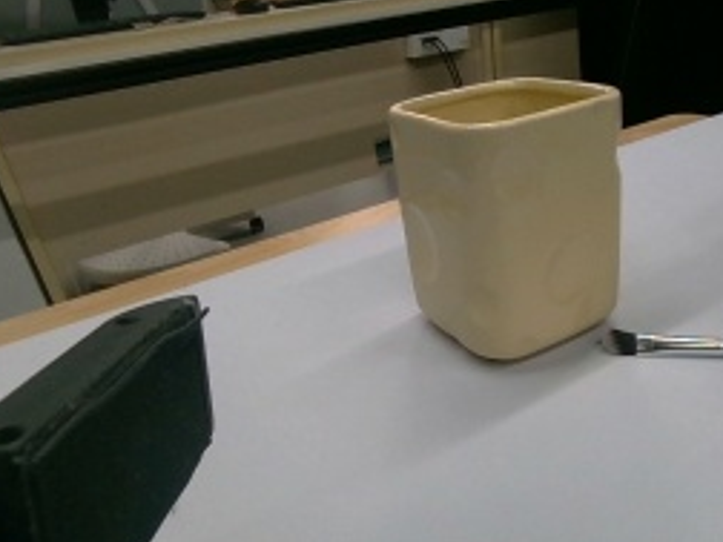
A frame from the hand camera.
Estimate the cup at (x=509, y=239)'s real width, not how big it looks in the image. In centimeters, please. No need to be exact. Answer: 10 cm
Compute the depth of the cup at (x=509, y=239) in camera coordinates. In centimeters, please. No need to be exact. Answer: 25 cm
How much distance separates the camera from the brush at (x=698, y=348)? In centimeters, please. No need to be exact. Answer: 27 cm
